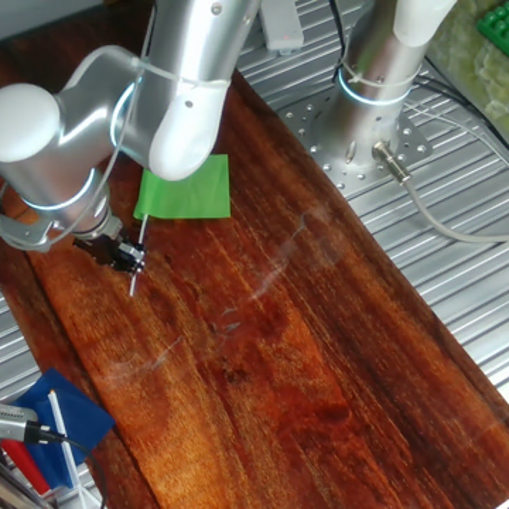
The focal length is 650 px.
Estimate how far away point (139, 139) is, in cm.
69.3
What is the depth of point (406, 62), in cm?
99.8
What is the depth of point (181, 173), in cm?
71.9
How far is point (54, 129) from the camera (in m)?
0.680
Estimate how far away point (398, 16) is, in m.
0.911
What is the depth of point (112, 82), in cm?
70.3
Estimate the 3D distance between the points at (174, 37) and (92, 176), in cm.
22.0
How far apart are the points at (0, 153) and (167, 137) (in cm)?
17.1
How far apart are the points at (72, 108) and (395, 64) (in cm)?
54.6
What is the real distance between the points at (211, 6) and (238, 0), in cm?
2.7
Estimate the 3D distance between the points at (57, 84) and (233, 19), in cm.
20.3
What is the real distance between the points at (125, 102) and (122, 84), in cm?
2.0
